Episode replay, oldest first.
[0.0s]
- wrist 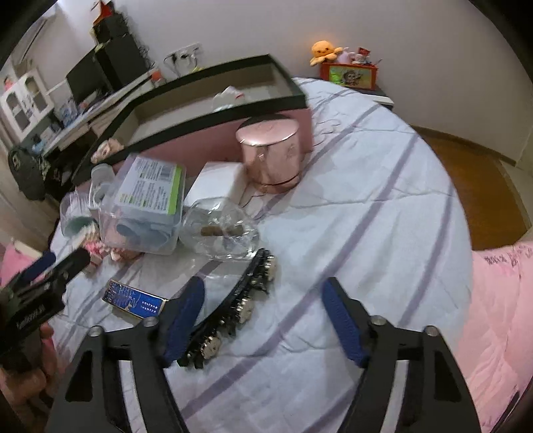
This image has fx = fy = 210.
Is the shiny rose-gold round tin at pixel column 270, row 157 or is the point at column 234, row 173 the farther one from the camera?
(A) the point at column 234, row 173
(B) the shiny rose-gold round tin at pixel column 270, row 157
(A)
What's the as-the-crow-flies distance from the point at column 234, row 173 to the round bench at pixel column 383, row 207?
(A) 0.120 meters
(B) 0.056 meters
(A)
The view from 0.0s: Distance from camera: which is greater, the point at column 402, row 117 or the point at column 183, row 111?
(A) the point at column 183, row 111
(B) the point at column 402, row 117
(B)
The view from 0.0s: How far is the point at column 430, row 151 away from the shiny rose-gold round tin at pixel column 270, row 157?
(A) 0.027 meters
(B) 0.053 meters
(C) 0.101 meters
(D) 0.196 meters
(D)
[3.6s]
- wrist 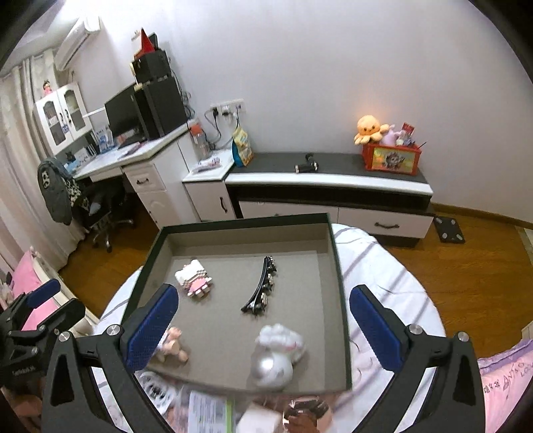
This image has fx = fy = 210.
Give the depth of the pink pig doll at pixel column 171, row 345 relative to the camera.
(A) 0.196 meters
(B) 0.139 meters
(A)
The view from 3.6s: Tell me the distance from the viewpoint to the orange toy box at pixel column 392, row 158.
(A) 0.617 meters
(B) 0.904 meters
(B)
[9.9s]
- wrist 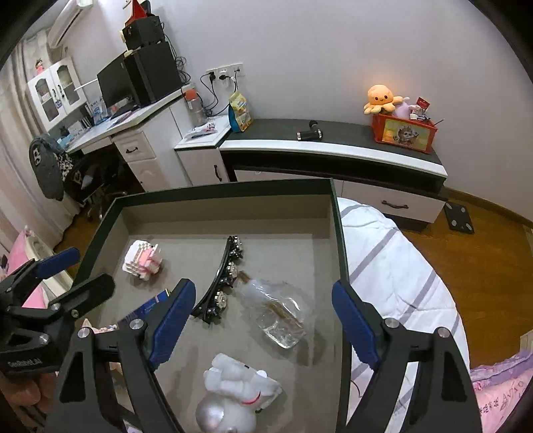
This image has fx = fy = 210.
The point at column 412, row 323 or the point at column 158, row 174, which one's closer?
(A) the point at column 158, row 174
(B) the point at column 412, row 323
(B)
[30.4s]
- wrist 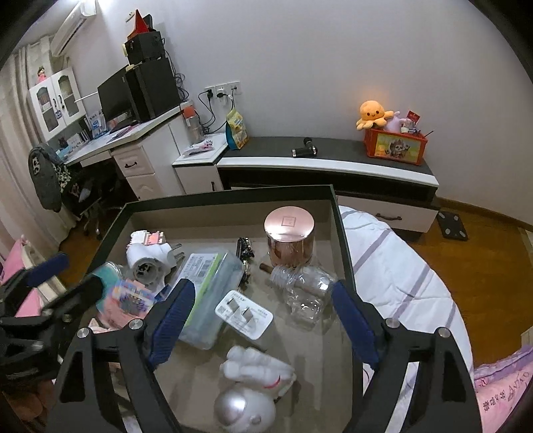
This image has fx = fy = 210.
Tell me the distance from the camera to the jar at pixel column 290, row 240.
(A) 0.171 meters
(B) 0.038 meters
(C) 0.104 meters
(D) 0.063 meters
(A)
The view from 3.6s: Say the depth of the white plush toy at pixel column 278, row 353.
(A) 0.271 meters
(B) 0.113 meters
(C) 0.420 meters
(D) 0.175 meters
(D)
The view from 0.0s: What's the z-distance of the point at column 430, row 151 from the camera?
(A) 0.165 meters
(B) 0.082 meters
(A)
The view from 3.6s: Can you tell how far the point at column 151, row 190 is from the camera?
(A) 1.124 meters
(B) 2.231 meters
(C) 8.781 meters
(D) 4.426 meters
(A)
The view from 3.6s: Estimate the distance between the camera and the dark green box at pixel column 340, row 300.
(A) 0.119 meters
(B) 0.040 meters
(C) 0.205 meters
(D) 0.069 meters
(C)
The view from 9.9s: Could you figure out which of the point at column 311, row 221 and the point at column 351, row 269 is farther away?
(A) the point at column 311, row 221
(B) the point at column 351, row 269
(A)
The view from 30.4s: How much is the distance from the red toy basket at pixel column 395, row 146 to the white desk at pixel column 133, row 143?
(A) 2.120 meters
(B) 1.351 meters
(B)
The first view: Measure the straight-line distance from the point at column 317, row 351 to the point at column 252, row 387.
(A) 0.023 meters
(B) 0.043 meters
(B)
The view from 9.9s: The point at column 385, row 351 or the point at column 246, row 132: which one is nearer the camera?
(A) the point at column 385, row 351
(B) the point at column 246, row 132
(A)
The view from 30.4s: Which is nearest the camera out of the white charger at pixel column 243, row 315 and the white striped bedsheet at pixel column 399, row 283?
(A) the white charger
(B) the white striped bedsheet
(A)
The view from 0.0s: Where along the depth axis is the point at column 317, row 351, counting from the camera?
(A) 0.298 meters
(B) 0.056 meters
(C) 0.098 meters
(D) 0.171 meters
(C)
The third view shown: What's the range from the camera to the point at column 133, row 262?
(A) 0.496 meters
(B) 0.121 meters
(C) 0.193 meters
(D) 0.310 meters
(C)
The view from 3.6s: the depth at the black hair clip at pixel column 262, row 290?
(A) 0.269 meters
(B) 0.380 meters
(A)
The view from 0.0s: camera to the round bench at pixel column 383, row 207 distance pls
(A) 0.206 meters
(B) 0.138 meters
(B)
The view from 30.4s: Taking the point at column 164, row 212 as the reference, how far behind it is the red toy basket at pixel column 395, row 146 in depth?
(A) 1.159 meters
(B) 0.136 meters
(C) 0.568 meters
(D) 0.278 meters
(C)
